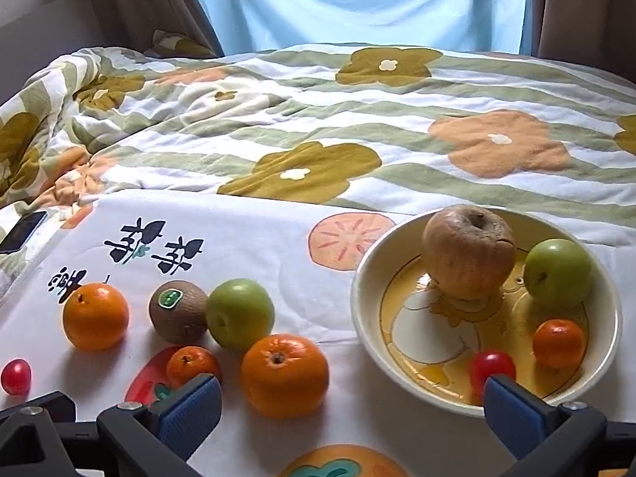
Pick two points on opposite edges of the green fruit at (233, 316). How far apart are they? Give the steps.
Real size ≈ 5.2 cm
Edges: (210, 333), (267, 293)
Size in the image = √((267 − 210)² + (333 − 293)²) = 70 px
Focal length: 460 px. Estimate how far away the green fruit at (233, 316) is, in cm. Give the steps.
Distance from the camera = focal length × real size / size in the image = 460 × 5.2 / 70 = 34.2 cm
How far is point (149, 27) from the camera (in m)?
1.59
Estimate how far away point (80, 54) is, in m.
1.14
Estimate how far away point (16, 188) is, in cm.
89.7
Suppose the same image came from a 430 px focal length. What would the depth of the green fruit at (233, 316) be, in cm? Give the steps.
Distance from the camera = focal length × real size / size in the image = 430 × 5.2 / 70 = 31.9 cm
